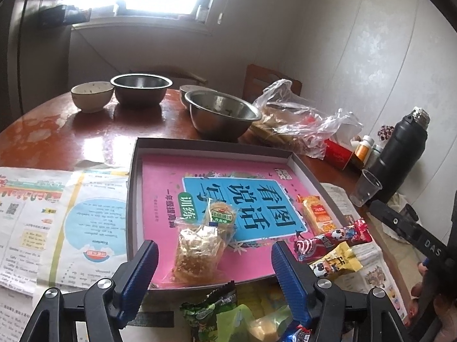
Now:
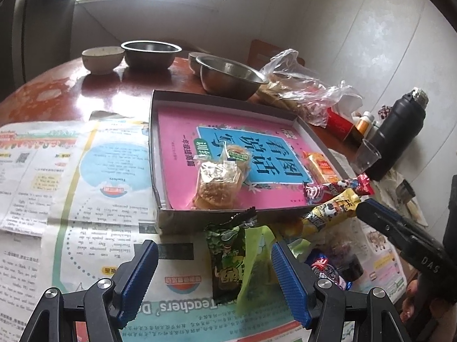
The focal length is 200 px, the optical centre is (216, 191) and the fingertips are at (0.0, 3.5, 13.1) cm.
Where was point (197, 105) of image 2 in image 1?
[184, 151]
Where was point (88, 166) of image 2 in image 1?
[72, 226]
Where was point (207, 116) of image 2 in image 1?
[194, 163]
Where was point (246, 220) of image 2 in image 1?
[223, 296]
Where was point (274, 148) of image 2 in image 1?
[266, 195]
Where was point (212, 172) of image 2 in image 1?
[190, 243]
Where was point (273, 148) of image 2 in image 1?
[265, 195]
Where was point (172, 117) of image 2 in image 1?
[156, 167]
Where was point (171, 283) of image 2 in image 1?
out of view
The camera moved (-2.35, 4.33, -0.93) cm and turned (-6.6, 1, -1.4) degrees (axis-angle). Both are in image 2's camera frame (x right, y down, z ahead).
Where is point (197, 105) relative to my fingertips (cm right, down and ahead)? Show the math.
Match in image 1: (184, 151)
Lens distortion: too large to triangulate
Depth by eye ≈ 31.3 cm
Right of the camera ≈ -3.2 cm
Down from the camera ≈ -14.6 cm
Offset = (right, down, depth) - fingertips = (-3.2, -14.6, 31.3) - (0.0, 3.5, 13.1) = (-3.2, -18.1, 18.2) cm
Would closing now pinch that exact spot? no
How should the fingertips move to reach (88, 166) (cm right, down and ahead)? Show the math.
Match in image 1: (72, 226)
Lens distortion: too large to triangulate
Depth by eye ≈ 19.3 cm
Right of the camera ≈ -14.6 cm
Down from the camera ≈ -2.9 cm
Offset = (right, down, depth) - fingertips = (-14.6, -2.9, 19.3) - (0.0, 3.5, 13.1) = (-14.6, -6.4, 6.2) cm
Would closing now pinch that exact spot? no
